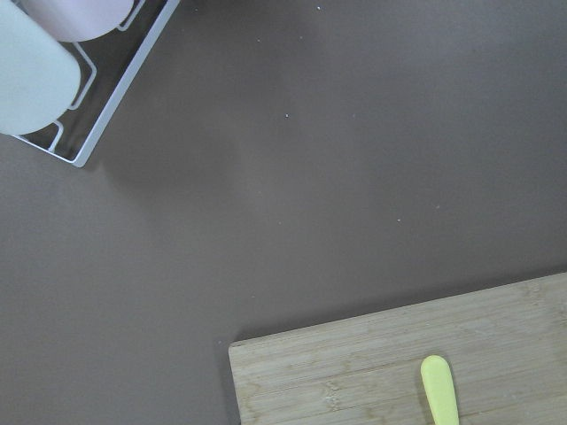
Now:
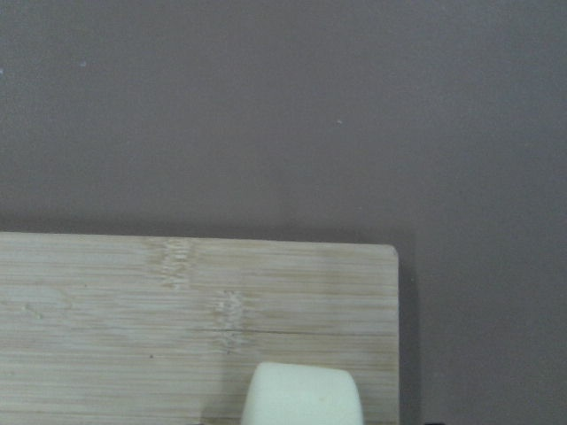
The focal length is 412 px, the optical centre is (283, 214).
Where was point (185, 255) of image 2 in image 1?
[538, 289]
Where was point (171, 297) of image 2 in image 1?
[539, 310]
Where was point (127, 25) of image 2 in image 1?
[452, 181]
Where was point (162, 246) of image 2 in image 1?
[526, 287]
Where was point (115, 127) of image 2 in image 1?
[466, 234]
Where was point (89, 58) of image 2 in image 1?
[440, 202]
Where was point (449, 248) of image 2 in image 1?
out of view
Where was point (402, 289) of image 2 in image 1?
out of view
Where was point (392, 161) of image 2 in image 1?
out of view
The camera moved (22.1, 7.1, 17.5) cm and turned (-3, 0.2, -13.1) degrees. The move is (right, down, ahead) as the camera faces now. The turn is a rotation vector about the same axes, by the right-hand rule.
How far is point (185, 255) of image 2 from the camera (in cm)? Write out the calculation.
Match in image 1: (538, 289)
Lens distortion: small
Corrected for the turn = (538, 289) rotated by (3, -0.2, 13.1) degrees = (512, 322)
Shift in x = 512 - 185 = 327 px
Pixels from centre = 512 - 283 = 229 px
Depth = (focal length · move right - pixels from centre · move ahead) / shift = (412 · 22.1 - 229 · 17.5) / 327 = (9105.2 - 4007.5) / 327 = 5097.7 / 327 = 15.6 cm
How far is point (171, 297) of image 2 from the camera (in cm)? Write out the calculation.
Match in image 1: (539, 310)
Lens distortion: small
Corrected for the turn = (539, 310) rotated by (3, -0.2, 13.1) degrees = (508, 342)
Shift in x = 508 - 171 = 337 px
Pixels from centre = 508 - 283 = 225 px
Depth = (focal length · move right - pixels from centre · move ahead) / shift = (412 · 22.1 - 225 · 17.5) / 337 = (9105.2 - 3937.5) / 337 = 5167.7 / 337 = 15.3 cm
